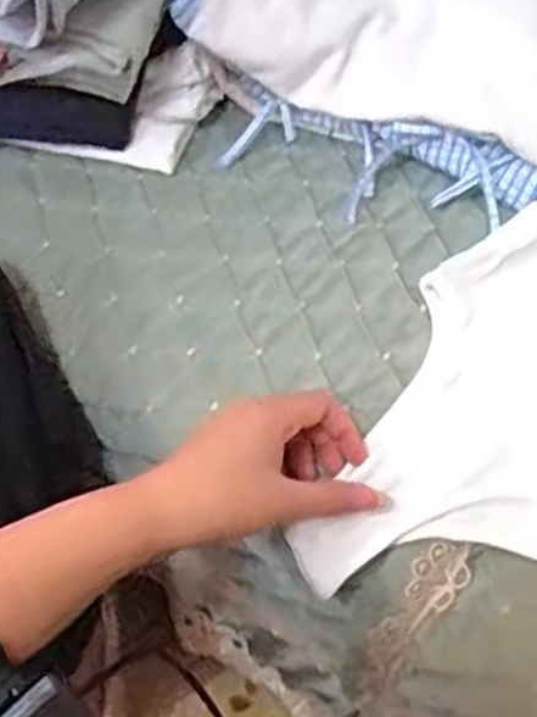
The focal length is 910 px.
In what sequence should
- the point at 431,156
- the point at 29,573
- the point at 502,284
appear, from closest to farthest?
1. the point at 29,573
2. the point at 502,284
3. the point at 431,156

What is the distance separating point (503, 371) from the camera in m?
0.54

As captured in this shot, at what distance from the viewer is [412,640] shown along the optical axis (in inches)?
19.88

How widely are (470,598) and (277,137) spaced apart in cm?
35.6

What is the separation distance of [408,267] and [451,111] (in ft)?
0.41

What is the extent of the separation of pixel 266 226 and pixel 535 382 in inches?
8.11

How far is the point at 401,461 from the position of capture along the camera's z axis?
510 mm

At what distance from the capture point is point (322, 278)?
587 mm

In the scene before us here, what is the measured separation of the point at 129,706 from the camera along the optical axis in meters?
0.85

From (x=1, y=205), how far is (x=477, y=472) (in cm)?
37.1

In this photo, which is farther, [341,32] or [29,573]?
[341,32]

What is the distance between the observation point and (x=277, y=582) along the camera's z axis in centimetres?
56.3

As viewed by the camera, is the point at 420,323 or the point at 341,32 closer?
the point at 420,323

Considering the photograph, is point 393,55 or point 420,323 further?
point 393,55

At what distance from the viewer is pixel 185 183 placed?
25.39 inches

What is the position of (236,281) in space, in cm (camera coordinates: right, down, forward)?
(-2.0, -5.0, 58.8)

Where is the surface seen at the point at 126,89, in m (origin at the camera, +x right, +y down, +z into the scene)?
(-0.101, -0.191, 0.645)

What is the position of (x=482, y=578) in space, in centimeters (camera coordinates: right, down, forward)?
(11.6, 11.8, 49.6)

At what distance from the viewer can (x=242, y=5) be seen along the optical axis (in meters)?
0.63

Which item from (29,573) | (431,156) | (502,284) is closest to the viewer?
(29,573)

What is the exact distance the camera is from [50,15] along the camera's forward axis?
23.24 inches

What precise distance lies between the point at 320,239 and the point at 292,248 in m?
0.02

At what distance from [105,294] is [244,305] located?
0.295 ft
